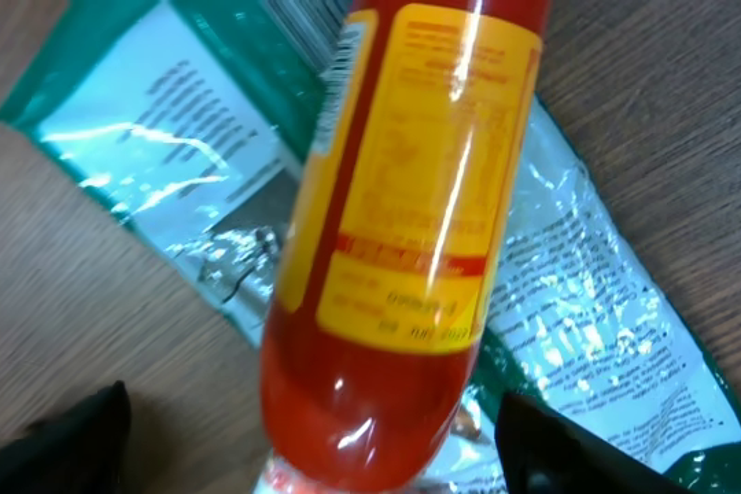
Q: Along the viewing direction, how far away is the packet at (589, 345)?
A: 148 mm
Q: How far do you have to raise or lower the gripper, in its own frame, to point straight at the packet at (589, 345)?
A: Down: 20 mm
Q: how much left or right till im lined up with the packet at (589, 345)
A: Right: 92 mm
